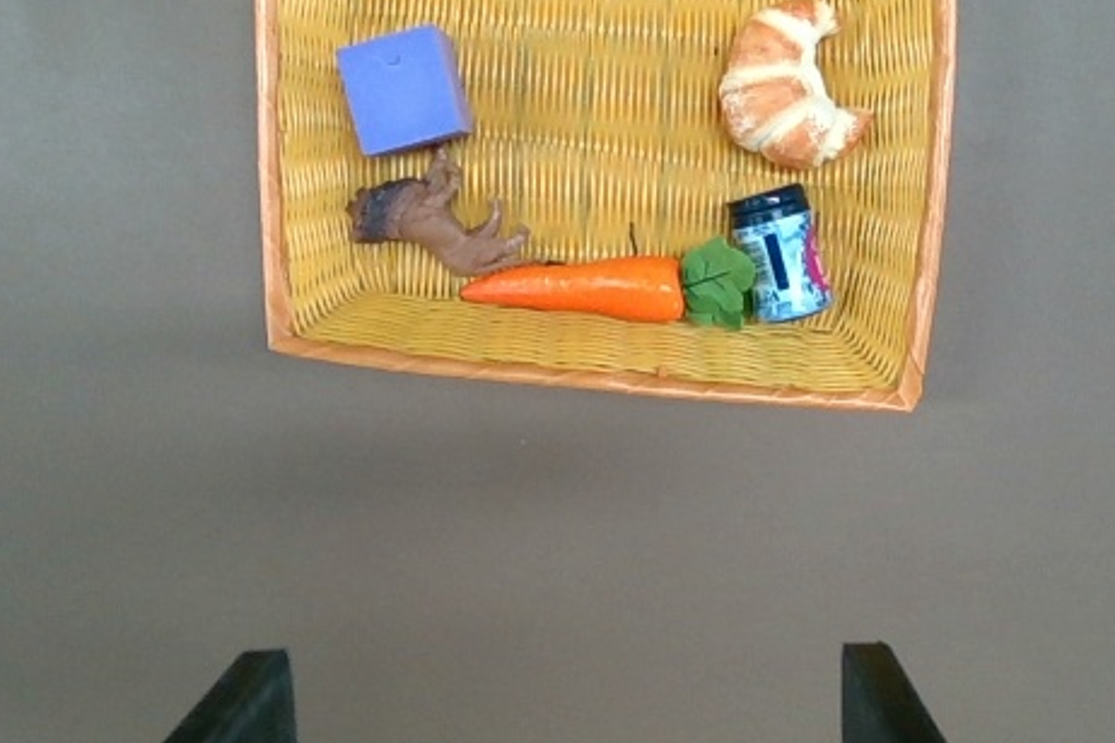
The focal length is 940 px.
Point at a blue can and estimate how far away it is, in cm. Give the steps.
Position in the image: (775, 225)
Opposite edges: (763, 193), (798, 318)
Size in the image = √((798 − 763)² + (318 − 193)²) = 130 px
Physical size ≈ 7.9 cm
Depth = focal length × physical size ÷ size in the image = 940 × 7.9 ÷ 130 = 57.1 cm
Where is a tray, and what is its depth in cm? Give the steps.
Position in the image: (592, 1)
Opposite edges: (258, 113), (947, 157)
Size in the image = √((947 − 258)² + (157 − 113)²) = 690 px
Physical size ≈ 40.0 cm
Depth = focal length × physical size ÷ size in the image = 940 × 40.0 ÷ 690 = 54.5 cm
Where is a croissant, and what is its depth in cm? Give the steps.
Position in the image: (780, 112)
Opposite edges: (759, 13), (816, 164)
Size in the image = √((816 − 759)² + (164 − 13)²) = 161 px
Physical size ≈ 9.6 cm
Depth = focal length × physical size ÷ size in the image = 940 × 9.6 ÷ 161 = 56.0 cm
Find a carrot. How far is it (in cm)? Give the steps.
Position in the image: (631, 285)
Opposite edges: (462, 289), (681, 289)
Size in the image = 681 − 462 = 219 px
Physical size ≈ 14.1 cm
Depth = focal length × physical size ÷ size in the image = 940 × 14.1 ÷ 219 = 60.5 cm
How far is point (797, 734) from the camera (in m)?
0.653
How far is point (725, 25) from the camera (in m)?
0.588
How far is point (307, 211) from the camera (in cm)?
57.5
